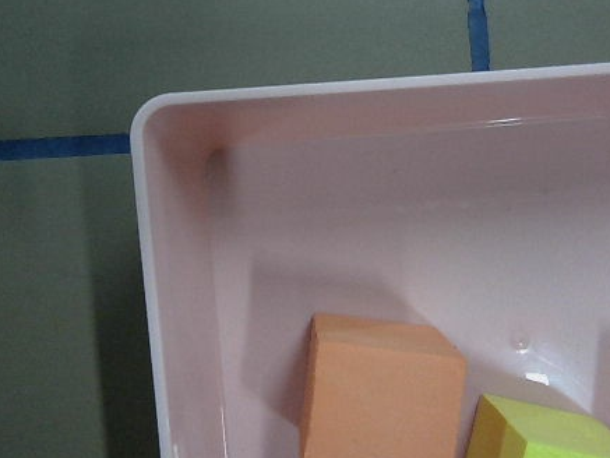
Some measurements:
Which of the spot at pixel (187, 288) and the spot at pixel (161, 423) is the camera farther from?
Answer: The spot at pixel (187, 288).
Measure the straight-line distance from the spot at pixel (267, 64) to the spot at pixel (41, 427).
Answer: 8.4 inches.
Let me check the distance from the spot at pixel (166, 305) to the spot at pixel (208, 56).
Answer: 5.7 inches.
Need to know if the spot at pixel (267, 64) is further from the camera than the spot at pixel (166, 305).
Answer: Yes.
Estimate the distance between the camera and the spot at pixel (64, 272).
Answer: 13.0 inches.
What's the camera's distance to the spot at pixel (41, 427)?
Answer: 13.1 inches.
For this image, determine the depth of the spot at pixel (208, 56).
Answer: 12.8 inches.
